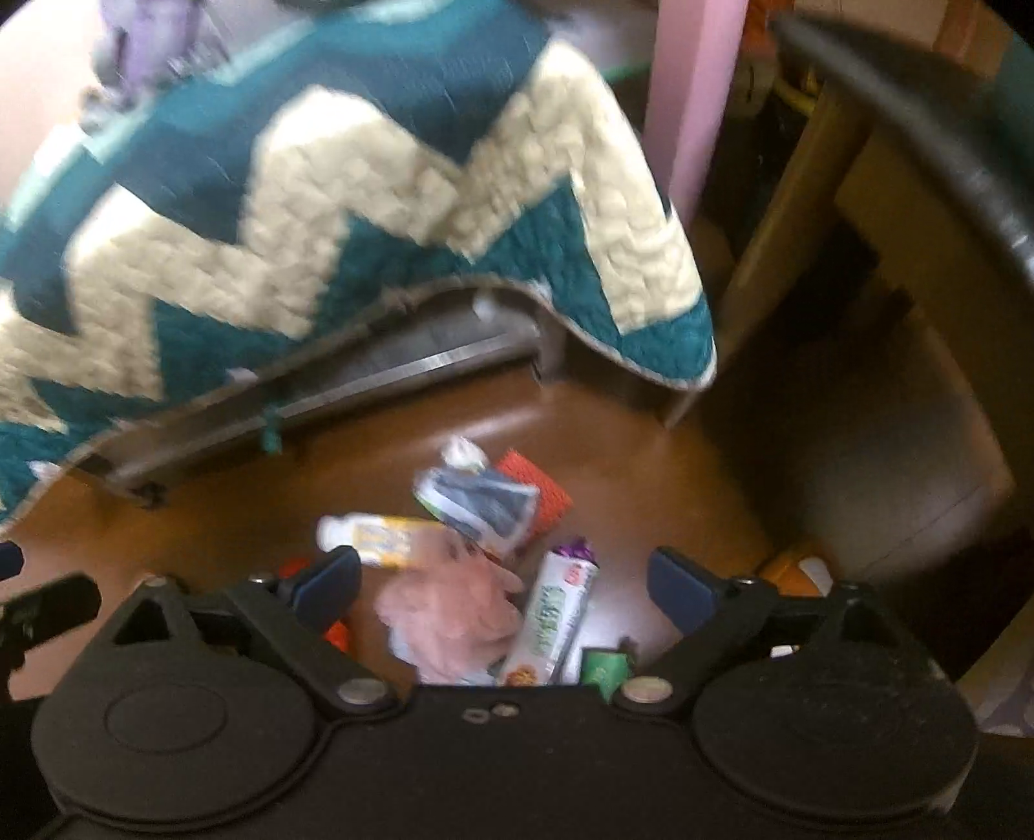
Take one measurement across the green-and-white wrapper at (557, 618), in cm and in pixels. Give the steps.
Physical size ~ 4.9 cm
Endpoints: (525, 606), (578, 626)
Apparent size = sqrt((578 - 525)**2 + (626 - 606)**2) = 57 px
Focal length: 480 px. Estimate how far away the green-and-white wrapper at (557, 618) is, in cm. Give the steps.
Distance from the camera = focal length * physical size / apparent size = 480 * 4.9 / 57 = 41.3 cm
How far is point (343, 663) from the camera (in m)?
0.061
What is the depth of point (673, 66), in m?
0.231
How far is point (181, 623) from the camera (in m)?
0.064
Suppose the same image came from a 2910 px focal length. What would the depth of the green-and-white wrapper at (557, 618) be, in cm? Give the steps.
Distance from the camera = focal length * physical size / apparent size = 2910 * 4.9 / 57 = 250.2 cm
